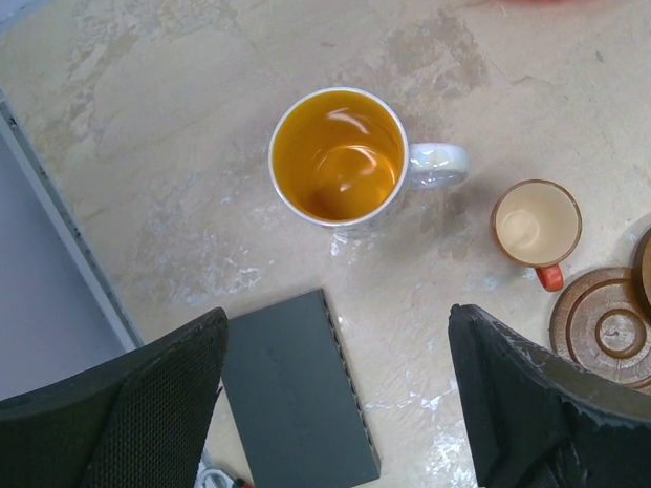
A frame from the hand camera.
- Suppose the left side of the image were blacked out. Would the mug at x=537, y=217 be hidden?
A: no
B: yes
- A
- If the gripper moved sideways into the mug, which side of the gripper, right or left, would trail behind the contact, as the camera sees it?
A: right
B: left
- B
